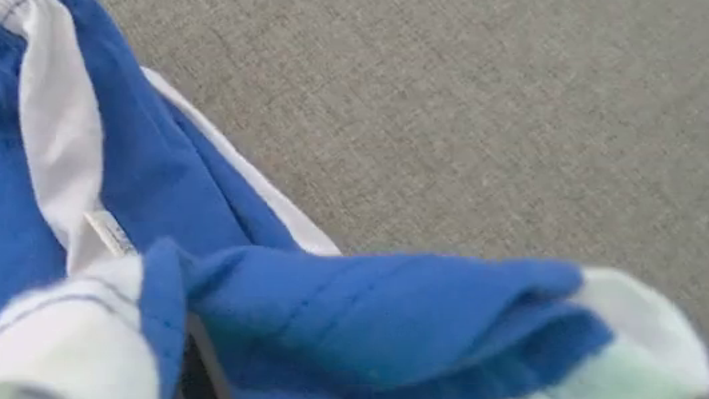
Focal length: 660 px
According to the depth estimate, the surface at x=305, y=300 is 0.098 m from the camera.
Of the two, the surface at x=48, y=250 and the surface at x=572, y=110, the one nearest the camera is the surface at x=48, y=250.
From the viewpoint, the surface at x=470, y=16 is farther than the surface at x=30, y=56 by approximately 0.135 m.
